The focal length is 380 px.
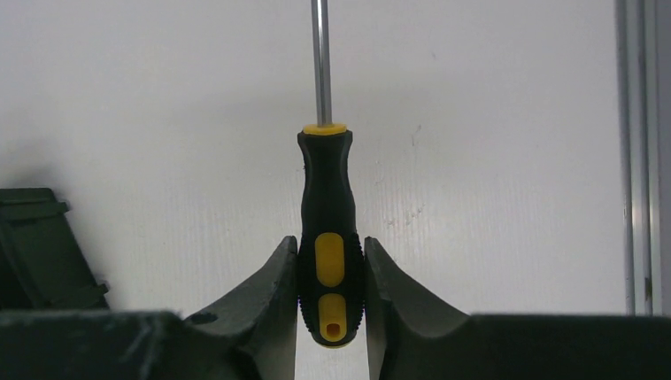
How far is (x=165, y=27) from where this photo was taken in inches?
14.70

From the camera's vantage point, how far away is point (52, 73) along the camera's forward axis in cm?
37.7

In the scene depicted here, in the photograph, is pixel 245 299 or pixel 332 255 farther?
pixel 332 255

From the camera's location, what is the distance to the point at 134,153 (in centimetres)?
37.5

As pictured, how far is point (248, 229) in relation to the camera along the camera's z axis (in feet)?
1.222

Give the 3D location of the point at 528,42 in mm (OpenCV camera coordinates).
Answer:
(185, -141, 363)

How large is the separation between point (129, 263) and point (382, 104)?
29.7 cm

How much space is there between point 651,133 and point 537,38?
0.158m

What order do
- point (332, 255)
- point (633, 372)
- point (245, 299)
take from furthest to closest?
point (332, 255) → point (245, 299) → point (633, 372)

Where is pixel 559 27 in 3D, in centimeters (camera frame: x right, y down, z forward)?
(21.4, -15.5, 36.2)

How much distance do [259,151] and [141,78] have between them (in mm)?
139

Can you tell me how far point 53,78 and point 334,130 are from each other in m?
0.392

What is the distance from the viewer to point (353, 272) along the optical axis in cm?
12.8

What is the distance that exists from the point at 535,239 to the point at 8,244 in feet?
1.514

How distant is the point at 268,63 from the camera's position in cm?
37.0

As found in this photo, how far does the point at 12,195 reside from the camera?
0.323 metres

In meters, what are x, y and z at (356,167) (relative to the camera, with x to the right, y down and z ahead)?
(0.020, -0.021, 0.368)

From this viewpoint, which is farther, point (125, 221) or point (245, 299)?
point (125, 221)

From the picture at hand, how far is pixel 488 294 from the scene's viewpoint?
1.202ft

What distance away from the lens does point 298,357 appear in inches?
14.70

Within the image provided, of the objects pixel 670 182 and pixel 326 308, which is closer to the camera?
pixel 326 308

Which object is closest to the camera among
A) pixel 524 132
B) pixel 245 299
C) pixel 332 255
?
pixel 245 299

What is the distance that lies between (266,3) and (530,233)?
33.9 cm
